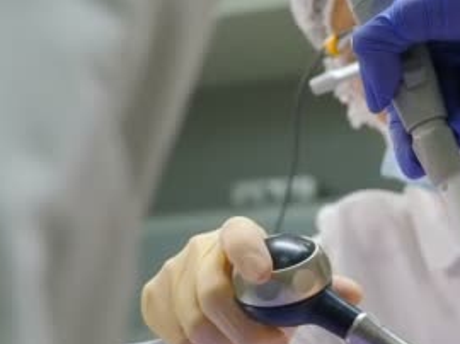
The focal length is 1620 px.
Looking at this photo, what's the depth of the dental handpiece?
95.3 cm
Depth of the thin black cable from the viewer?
133.8 cm
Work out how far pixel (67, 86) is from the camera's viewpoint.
56.4 cm
